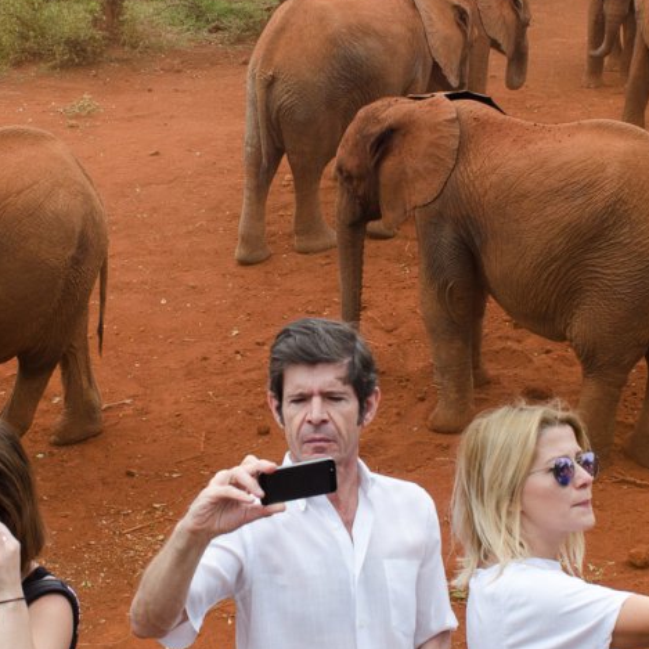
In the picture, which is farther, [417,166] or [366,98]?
[366,98]

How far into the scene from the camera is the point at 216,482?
275 centimetres

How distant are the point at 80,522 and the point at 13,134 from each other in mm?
2053

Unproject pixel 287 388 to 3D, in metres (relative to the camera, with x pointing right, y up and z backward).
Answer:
(-0.09, -0.15, -3.21)

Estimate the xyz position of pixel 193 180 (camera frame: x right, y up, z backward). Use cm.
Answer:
(-113, 124, -1192)

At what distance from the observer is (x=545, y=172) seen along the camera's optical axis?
22.5 ft

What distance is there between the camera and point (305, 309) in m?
9.31

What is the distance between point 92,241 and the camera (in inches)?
286

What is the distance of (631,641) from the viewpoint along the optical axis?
2.72m

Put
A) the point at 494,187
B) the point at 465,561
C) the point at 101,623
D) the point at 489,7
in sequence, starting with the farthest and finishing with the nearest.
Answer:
the point at 489,7, the point at 494,187, the point at 101,623, the point at 465,561

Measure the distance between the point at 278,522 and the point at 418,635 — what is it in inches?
17.7

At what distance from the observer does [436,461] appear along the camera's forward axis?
716 cm

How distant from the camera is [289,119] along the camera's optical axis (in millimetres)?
9960

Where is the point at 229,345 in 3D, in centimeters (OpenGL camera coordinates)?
(-61, -13, -888)

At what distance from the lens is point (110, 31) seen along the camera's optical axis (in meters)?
16.8

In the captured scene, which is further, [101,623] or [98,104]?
[98,104]

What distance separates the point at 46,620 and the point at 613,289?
434 centimetres

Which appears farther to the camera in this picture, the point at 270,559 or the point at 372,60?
the point at 372,60

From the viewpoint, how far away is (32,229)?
697 centimetres

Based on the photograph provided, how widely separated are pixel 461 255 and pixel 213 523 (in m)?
4.67

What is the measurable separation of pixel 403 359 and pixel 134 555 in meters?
2.48

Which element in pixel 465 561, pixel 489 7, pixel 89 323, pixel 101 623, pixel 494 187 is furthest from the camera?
pixel 489 7

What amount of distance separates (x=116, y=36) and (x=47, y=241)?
33.8ft
